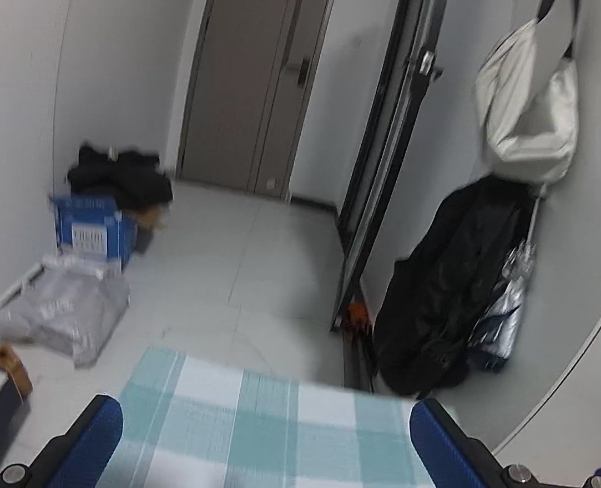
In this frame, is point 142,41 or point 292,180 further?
point 292,180

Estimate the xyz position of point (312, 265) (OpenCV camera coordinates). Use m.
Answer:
(0.058, 0.105, 1.697)

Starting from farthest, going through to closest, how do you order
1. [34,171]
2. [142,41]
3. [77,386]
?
[142,41]
[34,171]
[77,386]

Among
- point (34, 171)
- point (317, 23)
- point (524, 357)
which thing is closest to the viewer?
point (524, 357)

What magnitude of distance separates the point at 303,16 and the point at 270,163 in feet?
3.80

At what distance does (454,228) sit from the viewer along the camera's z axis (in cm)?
58.7

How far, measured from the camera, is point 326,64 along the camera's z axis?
2.18m

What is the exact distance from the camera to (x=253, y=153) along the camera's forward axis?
243.7 cm

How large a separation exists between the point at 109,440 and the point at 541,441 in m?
0.70

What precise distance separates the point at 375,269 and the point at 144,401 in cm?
108.4

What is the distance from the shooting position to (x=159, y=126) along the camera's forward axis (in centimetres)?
207.4

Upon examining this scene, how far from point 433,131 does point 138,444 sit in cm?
111.1

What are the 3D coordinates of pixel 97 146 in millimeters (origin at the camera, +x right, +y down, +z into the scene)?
(-893, -485, 1321)

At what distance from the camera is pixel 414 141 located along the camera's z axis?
1.14 metres

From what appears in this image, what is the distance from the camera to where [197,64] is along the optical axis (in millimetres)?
2164

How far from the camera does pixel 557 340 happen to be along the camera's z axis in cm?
40.1

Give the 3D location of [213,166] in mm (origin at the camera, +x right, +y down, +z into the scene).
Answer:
(-632, -596, 2474)

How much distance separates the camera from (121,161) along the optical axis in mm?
1134

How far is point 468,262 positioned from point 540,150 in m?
0.22

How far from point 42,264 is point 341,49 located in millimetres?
2208

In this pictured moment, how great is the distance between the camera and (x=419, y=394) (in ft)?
1.98

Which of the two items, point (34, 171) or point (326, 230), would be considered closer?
point (34, 171)
